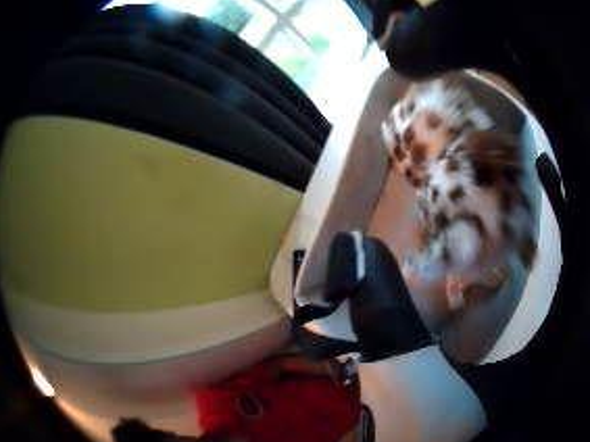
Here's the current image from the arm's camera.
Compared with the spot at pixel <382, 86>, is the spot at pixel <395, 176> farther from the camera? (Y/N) Y
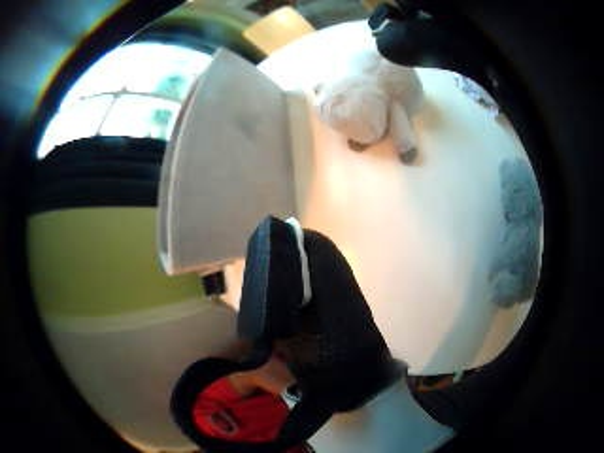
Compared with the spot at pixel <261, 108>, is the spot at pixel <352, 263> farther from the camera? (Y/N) N
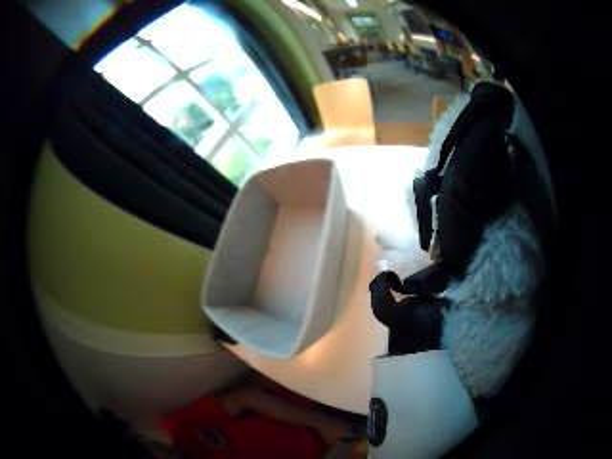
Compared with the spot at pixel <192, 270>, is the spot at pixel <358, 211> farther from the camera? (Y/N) N
